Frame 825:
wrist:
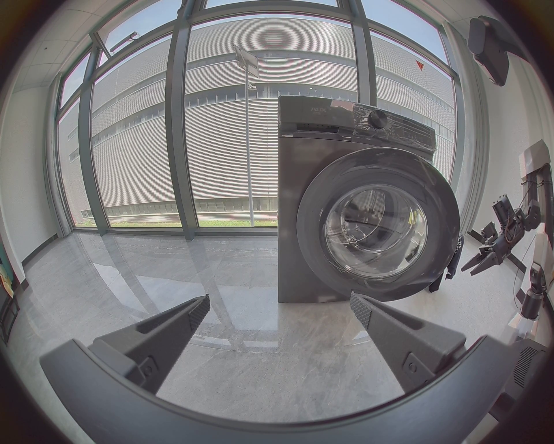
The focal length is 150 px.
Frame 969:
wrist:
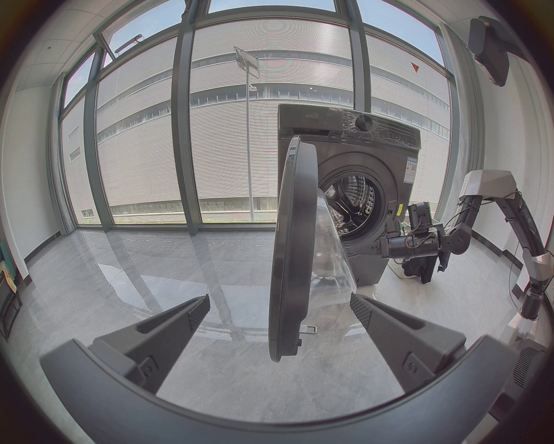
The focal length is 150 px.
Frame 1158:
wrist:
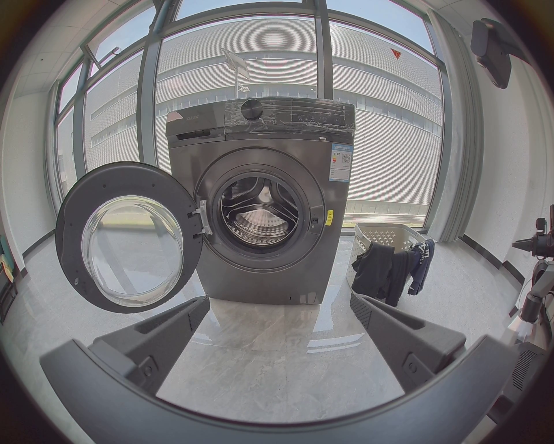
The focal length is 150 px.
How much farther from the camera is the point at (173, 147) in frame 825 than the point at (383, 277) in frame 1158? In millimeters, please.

369 millimetres.

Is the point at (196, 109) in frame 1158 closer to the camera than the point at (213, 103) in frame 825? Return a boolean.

True

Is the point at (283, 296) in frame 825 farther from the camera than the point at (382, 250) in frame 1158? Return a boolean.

True

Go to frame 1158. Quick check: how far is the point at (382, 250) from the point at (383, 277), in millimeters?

134 millimetres.

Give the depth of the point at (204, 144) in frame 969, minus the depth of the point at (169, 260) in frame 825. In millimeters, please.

155 millimetres.

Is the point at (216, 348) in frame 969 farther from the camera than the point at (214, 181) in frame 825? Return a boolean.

False

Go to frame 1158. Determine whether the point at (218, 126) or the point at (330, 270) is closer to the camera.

The point at (218, 126).

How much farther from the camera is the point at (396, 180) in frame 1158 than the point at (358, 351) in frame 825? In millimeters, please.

746 millimetres.

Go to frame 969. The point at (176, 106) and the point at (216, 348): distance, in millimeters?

1548 millimetres.

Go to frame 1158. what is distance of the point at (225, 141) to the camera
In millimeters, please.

388 millimetres.

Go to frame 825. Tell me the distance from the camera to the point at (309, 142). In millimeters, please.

386 millimetres.

